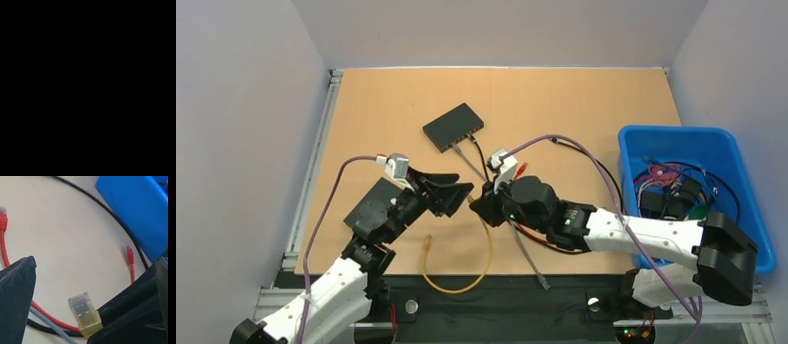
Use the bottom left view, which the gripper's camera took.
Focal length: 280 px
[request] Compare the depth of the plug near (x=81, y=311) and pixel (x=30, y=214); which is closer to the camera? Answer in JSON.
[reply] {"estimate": "plug near (x=81, y=311)"}
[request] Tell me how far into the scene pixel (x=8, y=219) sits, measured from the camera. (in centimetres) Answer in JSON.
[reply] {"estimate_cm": 41.7}
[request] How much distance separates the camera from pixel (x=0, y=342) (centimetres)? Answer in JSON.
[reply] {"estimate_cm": 10.5}
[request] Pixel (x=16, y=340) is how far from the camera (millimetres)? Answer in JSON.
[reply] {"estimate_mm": 123}
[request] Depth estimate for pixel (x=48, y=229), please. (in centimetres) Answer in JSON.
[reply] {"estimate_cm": 45.7}
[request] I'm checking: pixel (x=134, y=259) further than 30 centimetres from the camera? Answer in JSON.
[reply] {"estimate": true}
